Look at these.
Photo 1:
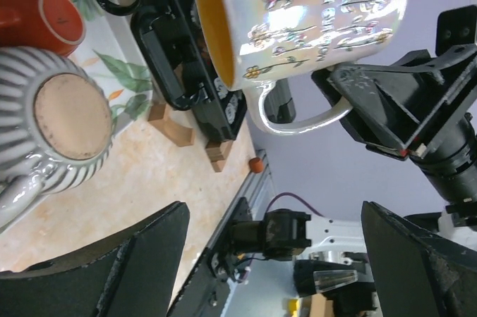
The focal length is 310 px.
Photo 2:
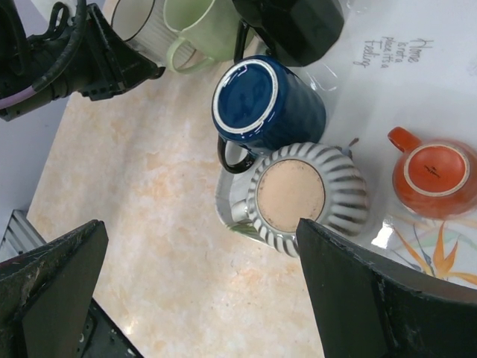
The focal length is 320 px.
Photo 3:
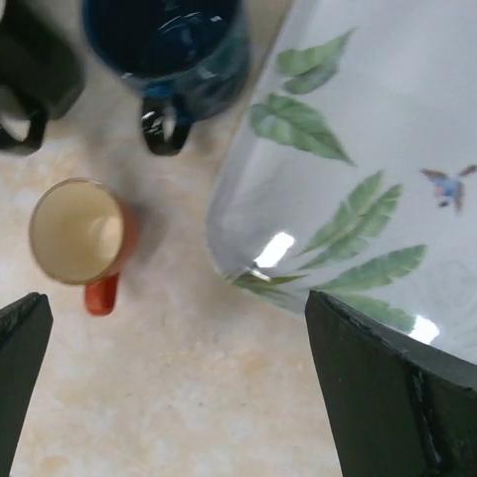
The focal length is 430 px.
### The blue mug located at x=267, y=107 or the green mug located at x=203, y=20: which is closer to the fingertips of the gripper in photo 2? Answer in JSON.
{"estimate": "blue mug"}

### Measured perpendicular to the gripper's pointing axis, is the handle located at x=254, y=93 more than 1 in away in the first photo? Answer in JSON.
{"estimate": false}

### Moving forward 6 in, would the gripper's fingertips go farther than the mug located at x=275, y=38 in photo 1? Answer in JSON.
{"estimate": true}

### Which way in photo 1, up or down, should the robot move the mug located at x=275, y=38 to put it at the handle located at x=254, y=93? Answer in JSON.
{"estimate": "down"}

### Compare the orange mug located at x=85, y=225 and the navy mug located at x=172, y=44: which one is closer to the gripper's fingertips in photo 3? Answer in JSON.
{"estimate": "orange mug"}

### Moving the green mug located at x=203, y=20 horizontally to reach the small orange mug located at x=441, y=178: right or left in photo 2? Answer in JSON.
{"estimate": "right"}

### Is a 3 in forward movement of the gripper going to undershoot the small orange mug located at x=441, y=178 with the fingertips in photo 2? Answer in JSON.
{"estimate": false}

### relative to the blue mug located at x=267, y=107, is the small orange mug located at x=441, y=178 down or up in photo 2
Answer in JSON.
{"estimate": "down"}

